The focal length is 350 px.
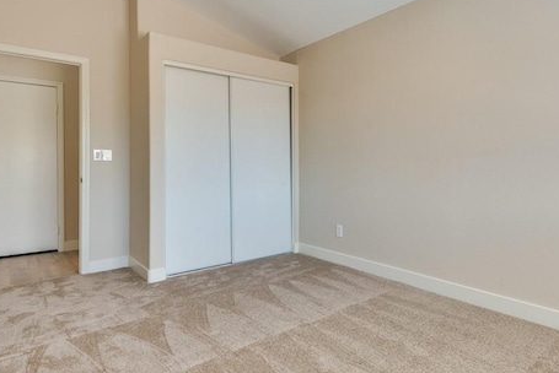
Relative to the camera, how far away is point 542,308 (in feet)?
7.08

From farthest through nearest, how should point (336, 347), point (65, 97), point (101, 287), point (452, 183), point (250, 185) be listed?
point (65, 97), point (250, 185), point (101, 287), point (452, 183), point (336, 347)

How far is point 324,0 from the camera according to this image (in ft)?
10.0

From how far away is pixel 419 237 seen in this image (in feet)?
9.46

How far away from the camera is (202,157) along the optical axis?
354 cm

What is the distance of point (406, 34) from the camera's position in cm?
285

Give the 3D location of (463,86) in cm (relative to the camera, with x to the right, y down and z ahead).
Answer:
(139, -76, 249)

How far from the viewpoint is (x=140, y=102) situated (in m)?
3.44

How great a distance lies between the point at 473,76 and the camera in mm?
2419

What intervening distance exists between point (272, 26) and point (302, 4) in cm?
57

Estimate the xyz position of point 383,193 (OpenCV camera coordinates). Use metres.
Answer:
(0.96, 0.06, 3.15)

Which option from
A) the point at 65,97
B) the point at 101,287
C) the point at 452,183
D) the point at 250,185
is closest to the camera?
the point at 452,183

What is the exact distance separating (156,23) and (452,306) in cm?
366

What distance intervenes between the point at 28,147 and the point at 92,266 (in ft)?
6.06

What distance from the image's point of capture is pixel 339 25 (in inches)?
132

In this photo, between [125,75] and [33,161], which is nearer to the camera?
[125,75]

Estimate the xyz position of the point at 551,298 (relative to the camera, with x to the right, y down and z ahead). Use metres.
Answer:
(1.74, 0.72, 2.12)

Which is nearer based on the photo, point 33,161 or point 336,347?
point 336,347

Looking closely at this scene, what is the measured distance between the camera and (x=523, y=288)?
2.25 m

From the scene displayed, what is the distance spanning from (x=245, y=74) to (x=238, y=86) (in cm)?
14

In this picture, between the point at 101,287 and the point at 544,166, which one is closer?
the point at 544,166

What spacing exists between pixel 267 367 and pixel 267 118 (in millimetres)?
2649

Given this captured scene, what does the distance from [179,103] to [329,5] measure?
166cm
